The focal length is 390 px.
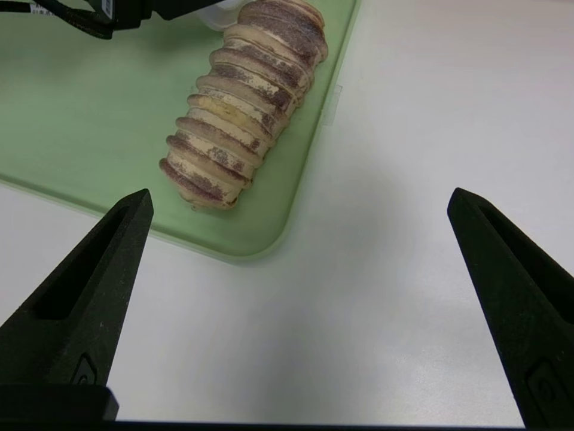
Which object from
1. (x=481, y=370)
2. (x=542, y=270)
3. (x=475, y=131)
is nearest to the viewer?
(x=542, y=270)

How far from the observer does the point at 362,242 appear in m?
0.255

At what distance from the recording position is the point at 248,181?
0.838 feet

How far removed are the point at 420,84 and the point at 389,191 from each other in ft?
0.258

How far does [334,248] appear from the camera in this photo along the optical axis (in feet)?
0.844

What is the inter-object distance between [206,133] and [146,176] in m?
0.080

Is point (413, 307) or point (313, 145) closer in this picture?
point (413, 307)

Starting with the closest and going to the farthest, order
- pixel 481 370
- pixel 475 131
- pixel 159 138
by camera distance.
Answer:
pixel 481 370
pixel 475 131
pixel 159 138

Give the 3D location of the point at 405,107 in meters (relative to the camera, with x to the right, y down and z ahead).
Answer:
(0.080, -0.073, 0.268)

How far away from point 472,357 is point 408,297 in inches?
1.88

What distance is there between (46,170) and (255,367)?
0.229m

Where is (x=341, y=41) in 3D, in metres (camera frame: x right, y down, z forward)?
(0.039, -0.126, 0.284)

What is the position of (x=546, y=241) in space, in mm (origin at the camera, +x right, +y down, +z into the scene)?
(154, 15, 238)

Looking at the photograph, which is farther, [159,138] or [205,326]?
[159,138]

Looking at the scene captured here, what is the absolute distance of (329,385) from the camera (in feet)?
0.790

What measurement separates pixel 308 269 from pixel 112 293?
0.179 metres

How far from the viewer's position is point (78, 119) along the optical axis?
31.0cm

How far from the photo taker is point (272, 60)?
24.6 centimetres

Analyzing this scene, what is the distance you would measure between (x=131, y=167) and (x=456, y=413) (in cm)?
27.3

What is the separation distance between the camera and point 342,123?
0.273 meters

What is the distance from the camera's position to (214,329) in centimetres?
25.9

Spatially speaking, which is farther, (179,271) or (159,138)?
(159,138)

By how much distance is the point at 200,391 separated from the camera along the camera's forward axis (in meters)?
0.253
